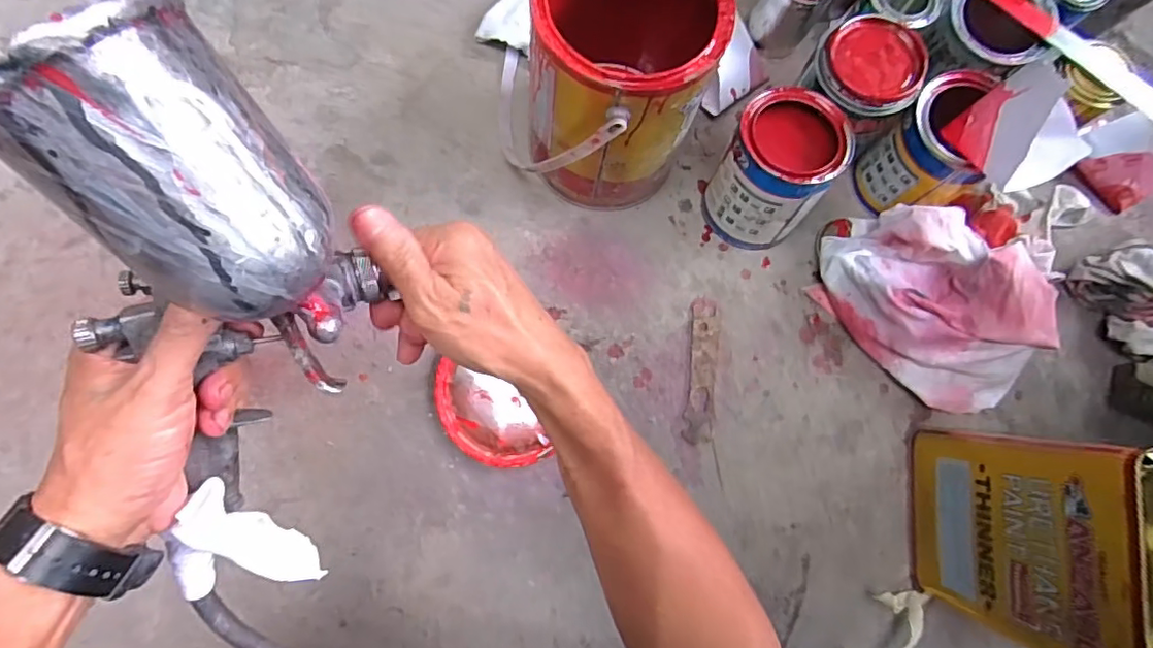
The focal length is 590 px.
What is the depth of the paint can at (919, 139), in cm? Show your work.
Edges: (997, 80), (875, 214)
Physical size ≈ 18.6 cm
Size in the image = √((997 − 875)² + (214 − 80)²) = 181 px
Depth = focal length × physical size ÷ size in the image = 590 × 18.6 ÷ 181 = 60.6 cm
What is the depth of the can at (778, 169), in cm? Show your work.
Edges: (830, 100), (715, 234)
Physical size ≈ 17.8 cm
Size in the image = √((830 − 715)² + (234 − 100)²) = 177 px
Depth = focal length × physical size ÷ size in the image = 590 × 17.8 ÷ 177 = 59.3 cm
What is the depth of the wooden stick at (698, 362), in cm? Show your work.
Edges: (706, 298), (696, 444)
Physical size ≈ 15.4 cm
Size in the image = √((706 − 696)² + (444 − 298)²) = 146 px
Depth = focal length × physical size ÷ size in the image = 590 × 15.4 ÷ 146 = 62.2 cm
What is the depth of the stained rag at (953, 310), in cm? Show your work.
Edges: (824, 295), (1057, 295)
Physical size ≈ 23.7 cm
Size in the image = 1057 − 824 = 233 px
Depth = focal length × physical size ÷ size in the image = 590 × 23.7 ÷ 233 = 60.0 cm
